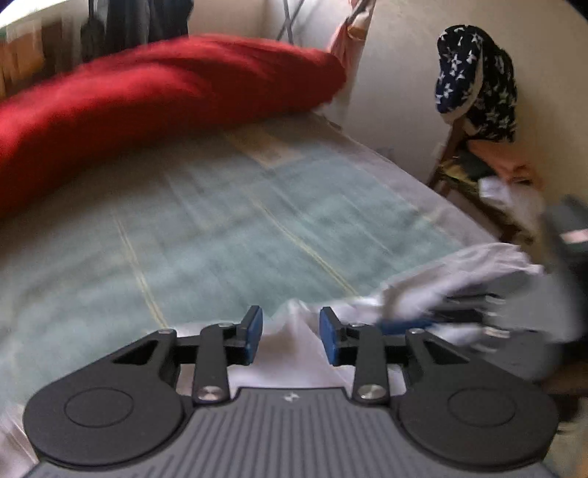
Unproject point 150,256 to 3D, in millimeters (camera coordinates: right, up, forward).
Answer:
(-131, -8, 232)

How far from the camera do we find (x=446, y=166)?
2.604ft

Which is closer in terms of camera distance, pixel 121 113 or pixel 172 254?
pixel 172 254

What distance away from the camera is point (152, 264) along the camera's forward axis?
0.23 metres

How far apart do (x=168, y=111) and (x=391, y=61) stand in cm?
134.7

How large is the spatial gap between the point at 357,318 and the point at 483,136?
3.238ft

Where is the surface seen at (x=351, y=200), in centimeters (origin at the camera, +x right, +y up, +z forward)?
(7.9, 6.2, 34.7)

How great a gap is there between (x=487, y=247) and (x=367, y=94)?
137.7cm

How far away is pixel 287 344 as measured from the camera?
0.627 feet

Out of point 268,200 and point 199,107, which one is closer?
point 268,200

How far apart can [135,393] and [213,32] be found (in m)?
2.32

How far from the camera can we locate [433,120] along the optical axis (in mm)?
1133

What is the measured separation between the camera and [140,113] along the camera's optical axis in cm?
31.2

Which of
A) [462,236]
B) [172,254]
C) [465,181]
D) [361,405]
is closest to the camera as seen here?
[361,405]

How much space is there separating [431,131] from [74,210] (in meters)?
1.45

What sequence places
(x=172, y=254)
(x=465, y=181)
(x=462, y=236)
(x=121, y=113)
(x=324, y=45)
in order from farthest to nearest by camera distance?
(x=324, y=45) → (x=465, y=181) → (x=462, y=236) → (x=121, y=113) → (x=172, y=254)

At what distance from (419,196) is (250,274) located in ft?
0.99

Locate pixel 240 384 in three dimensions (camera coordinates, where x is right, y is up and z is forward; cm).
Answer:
(-3.4, -9.2, 16.8)

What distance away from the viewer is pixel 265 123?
483 mm

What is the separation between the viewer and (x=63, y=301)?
17.8cm

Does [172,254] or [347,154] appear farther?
[347,154]

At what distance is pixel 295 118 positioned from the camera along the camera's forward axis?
525 millimetres

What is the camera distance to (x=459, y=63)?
1.950 feet
